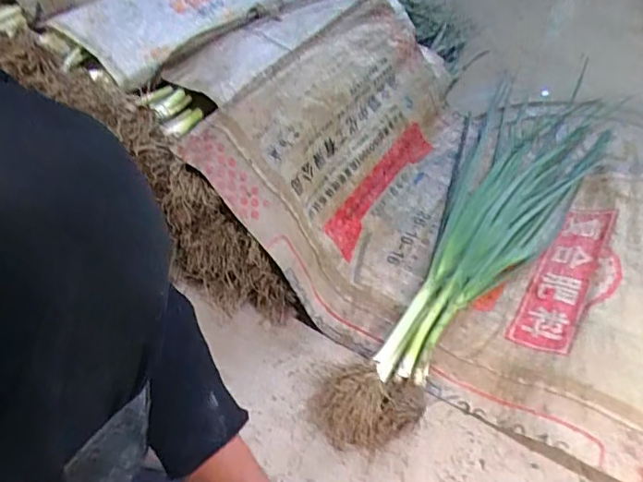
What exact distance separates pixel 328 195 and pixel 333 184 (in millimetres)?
25

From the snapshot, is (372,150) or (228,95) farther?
(372,150)

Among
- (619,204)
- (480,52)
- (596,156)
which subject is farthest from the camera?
(480,52)

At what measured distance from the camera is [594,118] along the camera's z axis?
1.08 m

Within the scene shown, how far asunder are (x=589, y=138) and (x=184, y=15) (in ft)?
2.69

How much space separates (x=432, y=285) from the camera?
797mm

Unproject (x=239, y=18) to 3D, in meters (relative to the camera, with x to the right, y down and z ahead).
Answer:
(-0.148, -0.405, 0.943)

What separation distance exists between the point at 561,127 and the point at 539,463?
0.70 metres

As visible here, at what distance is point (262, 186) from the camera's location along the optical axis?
0.72 m

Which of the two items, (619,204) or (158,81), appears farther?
(619,204)

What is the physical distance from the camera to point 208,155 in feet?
2.26

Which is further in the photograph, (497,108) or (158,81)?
(497,108)

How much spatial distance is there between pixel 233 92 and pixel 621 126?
797 millimetres

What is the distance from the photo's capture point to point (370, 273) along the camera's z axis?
2.757 ft

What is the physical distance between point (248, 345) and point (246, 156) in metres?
0.28

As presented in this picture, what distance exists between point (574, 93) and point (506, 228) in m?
0.47

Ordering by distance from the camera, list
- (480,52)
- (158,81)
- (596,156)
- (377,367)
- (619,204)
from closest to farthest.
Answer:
(377,367) → (158,81) → (619,204) → (596,156) → (480,52)

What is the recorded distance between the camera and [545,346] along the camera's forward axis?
0.74m

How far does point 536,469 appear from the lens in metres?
0.66

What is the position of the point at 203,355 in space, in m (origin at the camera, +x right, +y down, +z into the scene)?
(-0.104, 0.102, 0.460)

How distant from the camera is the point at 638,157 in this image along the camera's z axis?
3.372 ft

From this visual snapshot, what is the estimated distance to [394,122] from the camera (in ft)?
3.21

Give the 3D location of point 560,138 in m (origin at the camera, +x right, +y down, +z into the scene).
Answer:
(0.489, -0.209, 1.063)
